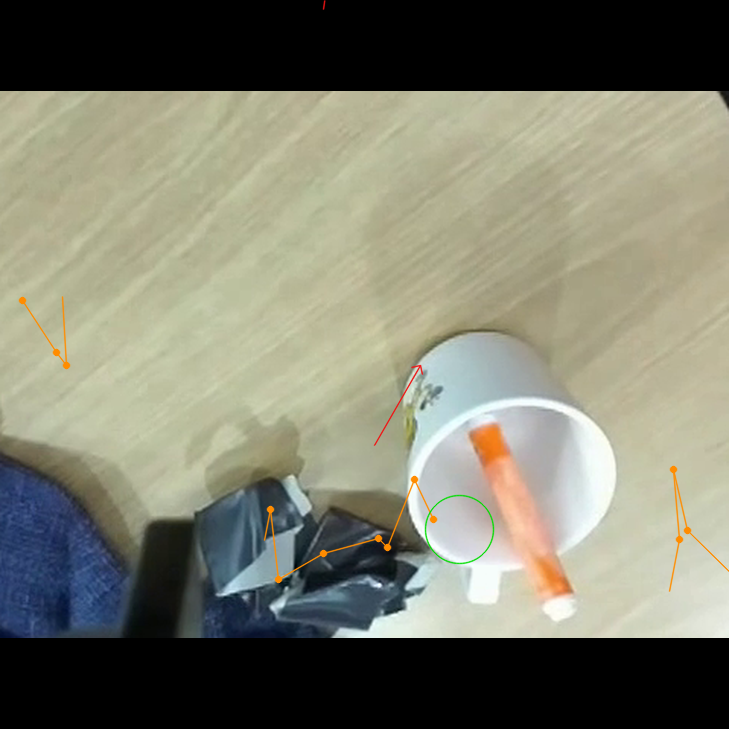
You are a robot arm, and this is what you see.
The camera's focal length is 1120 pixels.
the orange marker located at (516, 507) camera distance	52.5cm
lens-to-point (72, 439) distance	56.5cm
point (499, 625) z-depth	66.2cm
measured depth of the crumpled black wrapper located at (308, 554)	59.1cm
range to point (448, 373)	52.8cm
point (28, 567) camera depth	58.8cm
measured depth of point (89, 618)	57.7cm
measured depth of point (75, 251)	51.8cm
